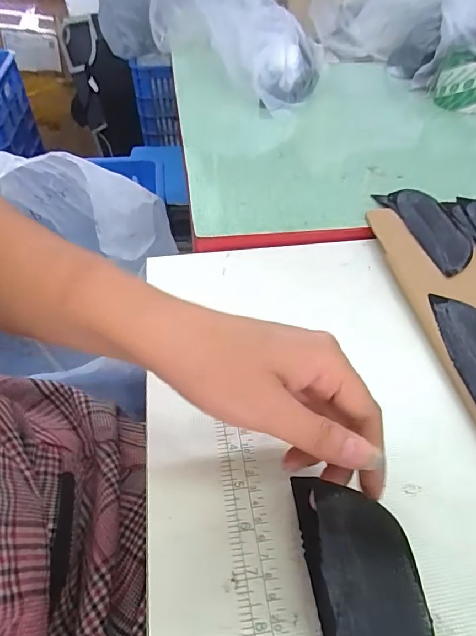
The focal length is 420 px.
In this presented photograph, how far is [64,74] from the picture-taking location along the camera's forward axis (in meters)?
1.739

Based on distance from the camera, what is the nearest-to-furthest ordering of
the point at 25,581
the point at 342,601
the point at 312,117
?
the point at 342,601
the point at 25,581
the point at 312,117

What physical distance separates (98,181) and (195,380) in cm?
54.7

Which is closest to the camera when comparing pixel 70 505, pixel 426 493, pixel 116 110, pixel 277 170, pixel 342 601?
pixel 342 601

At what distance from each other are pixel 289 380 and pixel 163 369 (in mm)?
58

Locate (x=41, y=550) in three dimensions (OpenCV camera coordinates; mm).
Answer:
(-119, 141, 242)

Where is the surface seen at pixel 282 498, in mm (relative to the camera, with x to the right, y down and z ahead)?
(26, 108, 240)

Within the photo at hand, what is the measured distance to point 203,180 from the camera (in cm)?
102.8

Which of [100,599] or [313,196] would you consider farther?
[313,196]

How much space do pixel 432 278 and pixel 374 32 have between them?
0.644m

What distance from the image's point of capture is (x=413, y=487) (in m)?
0.245

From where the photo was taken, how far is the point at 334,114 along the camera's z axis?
80.0 centimetres

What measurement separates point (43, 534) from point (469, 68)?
727 millimetres

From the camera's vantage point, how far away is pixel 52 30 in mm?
1690

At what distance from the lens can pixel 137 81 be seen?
1.330 metres

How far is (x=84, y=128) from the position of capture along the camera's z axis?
1.812 m

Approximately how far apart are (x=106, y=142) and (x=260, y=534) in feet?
6.146

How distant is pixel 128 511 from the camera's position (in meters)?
0.313

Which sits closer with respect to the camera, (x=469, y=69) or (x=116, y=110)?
(x=469, y=69)

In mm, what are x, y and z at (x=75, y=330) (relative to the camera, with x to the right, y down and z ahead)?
(-90, 9, 237)

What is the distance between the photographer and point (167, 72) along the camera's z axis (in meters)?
1.285

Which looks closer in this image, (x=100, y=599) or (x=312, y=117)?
(x=100, y=599)

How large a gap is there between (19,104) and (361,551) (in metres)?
1.592
